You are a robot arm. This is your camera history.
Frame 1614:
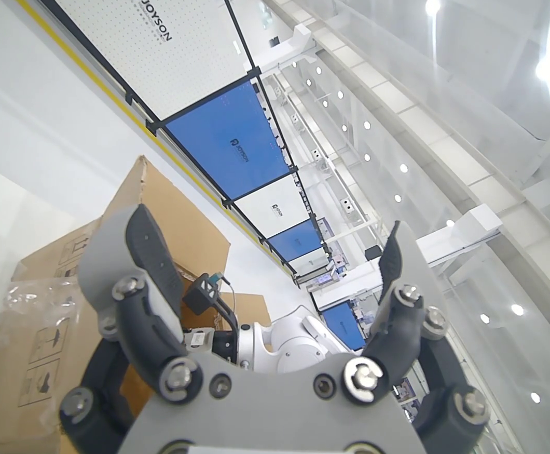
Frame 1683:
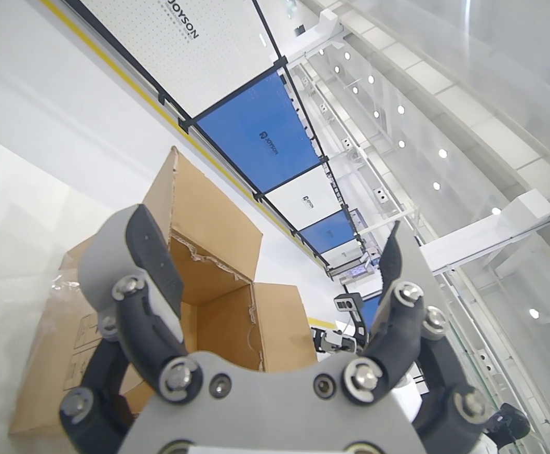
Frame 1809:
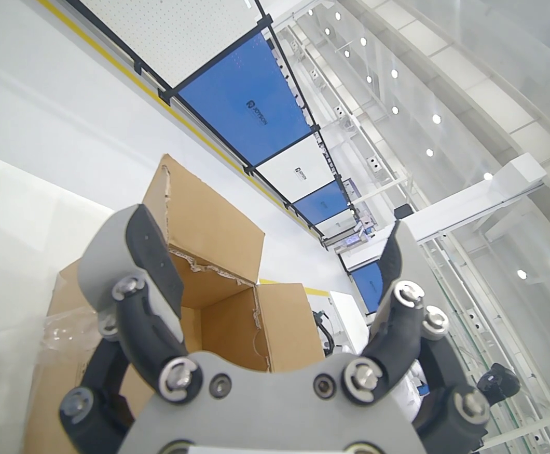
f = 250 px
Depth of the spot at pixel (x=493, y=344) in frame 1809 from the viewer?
I'd estimate 7.68 m.
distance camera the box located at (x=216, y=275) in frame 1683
Roughly 0.48 m from the viewpoint.
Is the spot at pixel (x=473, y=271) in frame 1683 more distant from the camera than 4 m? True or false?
True.
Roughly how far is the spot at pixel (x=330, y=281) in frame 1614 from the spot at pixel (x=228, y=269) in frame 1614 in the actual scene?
Best guess: 5.57 m.
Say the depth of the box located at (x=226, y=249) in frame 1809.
I'd estimate 0.47 m.
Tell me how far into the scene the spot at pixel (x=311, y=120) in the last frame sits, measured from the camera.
2.97 m, roughly.
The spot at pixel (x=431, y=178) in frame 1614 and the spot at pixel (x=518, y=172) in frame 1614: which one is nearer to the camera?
The spot at pixel (x=518, y=172) in frame 1614 sits closer.
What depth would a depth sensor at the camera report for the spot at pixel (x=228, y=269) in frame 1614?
Roughly 2.74 m.
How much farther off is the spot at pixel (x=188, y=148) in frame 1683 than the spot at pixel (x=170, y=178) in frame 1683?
Close to 1.92 m.
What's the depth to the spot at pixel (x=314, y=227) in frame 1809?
I'd say 5.84 m.
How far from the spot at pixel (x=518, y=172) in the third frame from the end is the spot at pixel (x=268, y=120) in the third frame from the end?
About 7.39 m apart.
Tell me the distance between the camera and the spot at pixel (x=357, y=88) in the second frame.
10.19 m or so.
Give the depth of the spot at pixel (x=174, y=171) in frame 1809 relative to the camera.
0.37 m, roughly.
